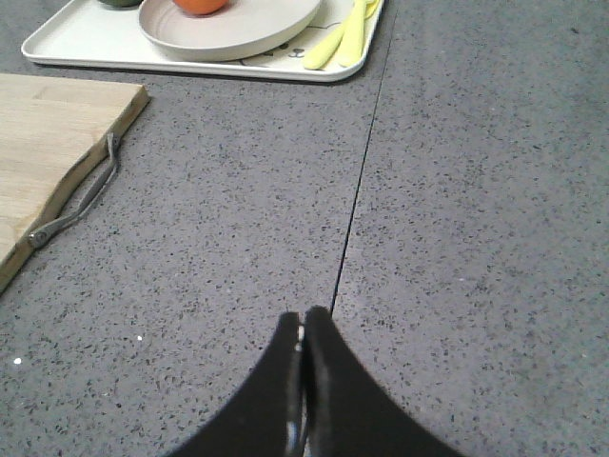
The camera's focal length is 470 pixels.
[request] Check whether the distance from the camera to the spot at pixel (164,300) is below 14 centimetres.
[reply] nope
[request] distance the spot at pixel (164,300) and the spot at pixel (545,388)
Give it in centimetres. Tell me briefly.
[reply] roughly 22.2 centimetres
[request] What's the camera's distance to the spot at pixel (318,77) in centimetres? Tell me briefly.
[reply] Somewhere near 42.4 centimetres.
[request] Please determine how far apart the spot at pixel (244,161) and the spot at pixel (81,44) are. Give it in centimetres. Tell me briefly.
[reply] Estimated: 28.8 centimetres.
